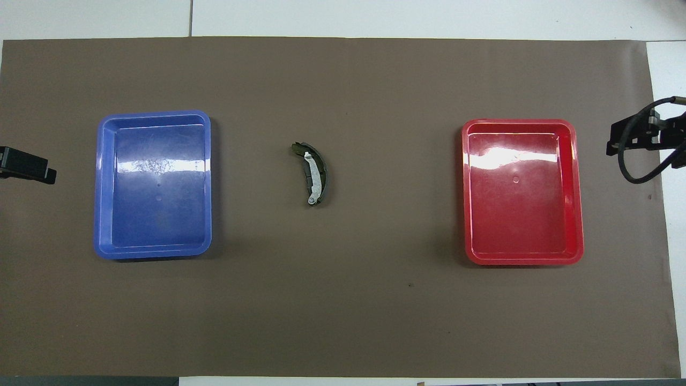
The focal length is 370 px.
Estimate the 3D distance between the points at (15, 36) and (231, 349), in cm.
93.6
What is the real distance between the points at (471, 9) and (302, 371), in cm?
95.3
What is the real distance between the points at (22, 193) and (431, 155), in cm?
96.2
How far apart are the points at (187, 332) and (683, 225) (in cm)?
115.5
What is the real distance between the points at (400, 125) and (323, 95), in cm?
20.0
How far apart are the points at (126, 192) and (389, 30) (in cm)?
73.9
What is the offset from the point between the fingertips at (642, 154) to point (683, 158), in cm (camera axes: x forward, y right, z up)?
-1.9, 4.1, -0.9
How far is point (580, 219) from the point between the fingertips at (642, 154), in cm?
33.4
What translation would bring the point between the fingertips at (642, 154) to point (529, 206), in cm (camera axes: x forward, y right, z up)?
32.2, 0.3, -8.7
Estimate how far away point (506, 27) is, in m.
0.908
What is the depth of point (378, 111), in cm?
88.2
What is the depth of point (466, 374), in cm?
81.2
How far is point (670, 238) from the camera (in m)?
0.845
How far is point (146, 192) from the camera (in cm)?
85.2
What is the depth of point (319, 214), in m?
0.849
